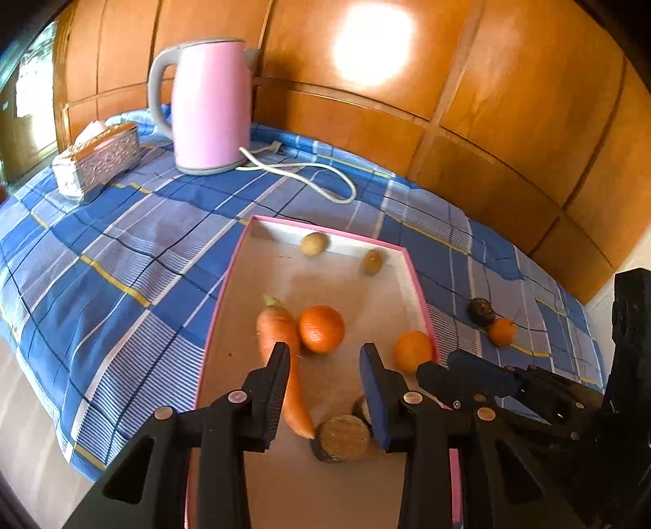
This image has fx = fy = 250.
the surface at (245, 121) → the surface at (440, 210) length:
398 millimetres
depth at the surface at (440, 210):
442 millimetres
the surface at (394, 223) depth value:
381 millimetres
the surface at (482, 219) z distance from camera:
479 millimetres
